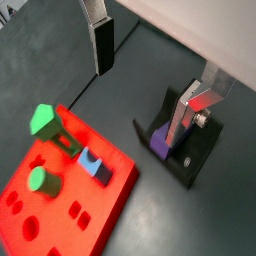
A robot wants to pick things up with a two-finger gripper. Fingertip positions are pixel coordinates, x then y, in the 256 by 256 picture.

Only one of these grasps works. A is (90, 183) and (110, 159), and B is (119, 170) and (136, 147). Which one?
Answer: A

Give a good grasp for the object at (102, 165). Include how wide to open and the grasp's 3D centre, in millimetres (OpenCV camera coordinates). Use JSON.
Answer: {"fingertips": [[89, 182], [104, 157]], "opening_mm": 41, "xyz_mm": [-49, 54, 276]}

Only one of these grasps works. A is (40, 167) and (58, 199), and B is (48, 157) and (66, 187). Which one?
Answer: A

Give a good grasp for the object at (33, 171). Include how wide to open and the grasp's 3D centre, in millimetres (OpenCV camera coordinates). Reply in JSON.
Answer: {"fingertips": [[46, 165], [53, 202]], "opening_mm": 62, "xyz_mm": [-142, 76, 294]}

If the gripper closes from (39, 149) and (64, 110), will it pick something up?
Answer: Yes

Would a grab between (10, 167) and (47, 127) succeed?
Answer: No

